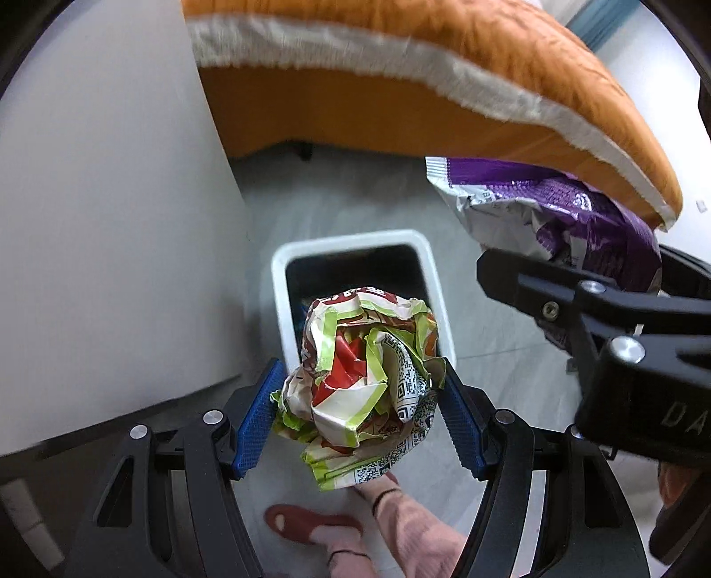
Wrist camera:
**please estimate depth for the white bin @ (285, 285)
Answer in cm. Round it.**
32 cm

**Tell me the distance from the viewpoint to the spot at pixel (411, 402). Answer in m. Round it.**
0.09 m

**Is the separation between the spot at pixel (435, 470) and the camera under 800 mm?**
Yes

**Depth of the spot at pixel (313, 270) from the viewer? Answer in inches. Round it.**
16 in

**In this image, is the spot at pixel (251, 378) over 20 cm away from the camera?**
Yes

